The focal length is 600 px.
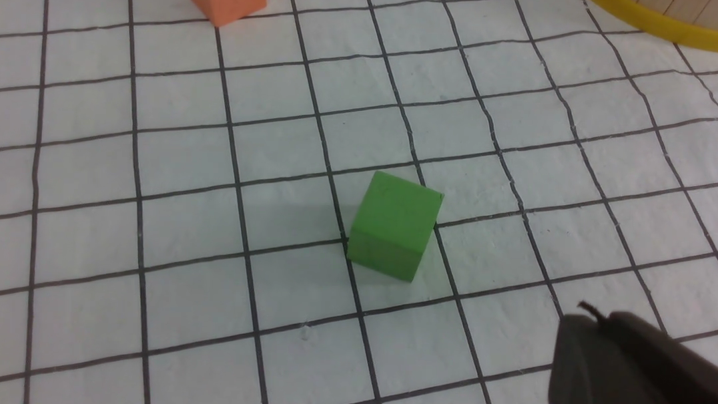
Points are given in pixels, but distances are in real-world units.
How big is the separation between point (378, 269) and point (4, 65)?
23.5cm

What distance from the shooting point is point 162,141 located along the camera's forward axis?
1.050 feet

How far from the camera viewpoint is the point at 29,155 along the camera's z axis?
0.309 m

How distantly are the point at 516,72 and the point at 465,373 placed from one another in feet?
0.625

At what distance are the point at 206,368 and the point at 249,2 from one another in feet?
0.717

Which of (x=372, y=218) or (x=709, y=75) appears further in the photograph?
(x=709, y=75)

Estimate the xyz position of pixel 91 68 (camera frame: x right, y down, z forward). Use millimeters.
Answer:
(-149, -75, 341)

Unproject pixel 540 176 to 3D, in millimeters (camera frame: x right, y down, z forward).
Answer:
(100, -14, 331)

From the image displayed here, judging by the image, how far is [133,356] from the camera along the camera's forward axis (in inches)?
10.37

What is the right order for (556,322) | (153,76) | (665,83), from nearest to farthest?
(556,322) < (153,76) < (665,83)

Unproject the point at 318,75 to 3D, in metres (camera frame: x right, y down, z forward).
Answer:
(-0.024, -0.074, 0.353)

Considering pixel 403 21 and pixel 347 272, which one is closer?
pixel 347 272

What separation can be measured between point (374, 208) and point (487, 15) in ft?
0.622

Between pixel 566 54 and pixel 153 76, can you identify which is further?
pixel 566 54

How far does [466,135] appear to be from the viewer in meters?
0.341

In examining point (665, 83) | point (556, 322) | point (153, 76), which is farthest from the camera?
point (665, 83)

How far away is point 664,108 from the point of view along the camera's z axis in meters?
0.365

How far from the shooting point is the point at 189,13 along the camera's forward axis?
36.8 centimetres

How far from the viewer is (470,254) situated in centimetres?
30.3

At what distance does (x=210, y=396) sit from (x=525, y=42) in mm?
279

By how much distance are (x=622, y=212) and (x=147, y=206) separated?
0.248 meters

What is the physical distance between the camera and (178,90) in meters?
0.338

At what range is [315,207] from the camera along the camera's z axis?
1.012ft
